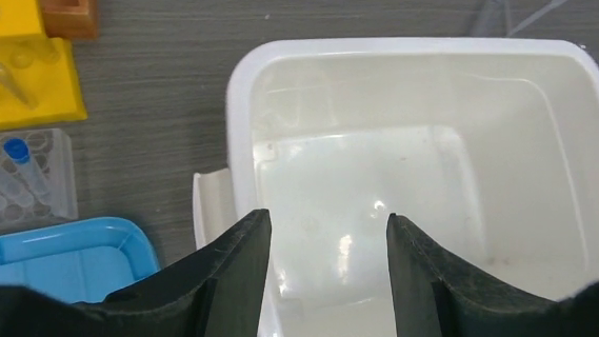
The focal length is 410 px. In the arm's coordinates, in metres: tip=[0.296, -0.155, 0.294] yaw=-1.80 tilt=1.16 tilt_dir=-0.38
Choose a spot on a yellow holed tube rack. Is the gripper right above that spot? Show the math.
Yellow holed tube rack: at (36, 76)
Spot straight below the gripper: (235, 256)
Gap right in the image ≈ -0.187 m
Gap up in the image ≈ 0.151 m
Image right, in the arm's axes = (cos(yaw), sin(yaw)) = (cos(-1.80), sin(-1.80)) = (-0.227, -0.974)
Image up, in the arm's axes = (-sin(yaw), cos(yaw)) = (0.974, -0.227)
Move = gap right × image right + gap up × image up = -0.187 × (-0.227, -0.974) + 0.151 × (0.974, -0.227) = (0.190, 0.148) m
Goal = tip + move = (0.296, -0.155) + (0.190, 0.148) = (0.486, -0.007) m
Distance to move = √(0.190² + 0.148²) = 0.241 m
Lined up (within 0.02 m)? 0.241 ≥ 0.02, so no
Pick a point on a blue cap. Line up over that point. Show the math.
Blue cap: at (15, 146)
Spot straight below the gripper: (235, 256)
Gap right in the image ≈ -0.170 m
Gap up in the image ≈ 0.069 m
Image right, in the arm's axes = (cos(yaw), sin(yaw)) = (cos(-1.80), sin(-1.80)) = (-0.227, -0.974)
Image up, in the arm's axes = (-sin(yaw), cos(yaw)) = (0.974, -0.227)
Move = gap right × image right + gap up × image up = -0.170 × (-0.227, -0.974) + 0.069 × (0.974, -0.227) = (0.106, 0.150) m
Goal = tip + move = (0.296, -0.155) + (0.106, 0.150) = (0.402, -0.005) m
Distance to move = √(0.106² + 0.150²) = 0.184 m
Lined up before the move (within 0.02 m)? 0.184 ≥ 0.02, so no
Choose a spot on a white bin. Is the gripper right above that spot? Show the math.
White bin: at (485, 139)
Spot straight below the gripper: (235, 256)
Gap right in the image ≈ 0.273 m
Gap up in the image ≈ 0.139 m
Image right, in the arm's axes = (cos(yaw), sin(yaw)) = (cos(-1.80), sin(-1.80)) = (-0.227, -0.974)
Image up, in the arm's axes = (-sin(yaw), cos(yaw)) = (0.974, -0.227)
Move = gap right × image right + gap up × image up = 0.273 × (-0.227, -0.974) + 0.139 × (0.974, -0.227) = (0.073, -0.297) m
Goal = tip + move = (0.296, -0.155) + (0.073, -0.297) = (0.369, -0.452) m
Distance to move = √(0.073² + (-0.297)²) = 0.306 m
Lined up (within 0.02 m)? 0.306 ≥ 0.02, so no
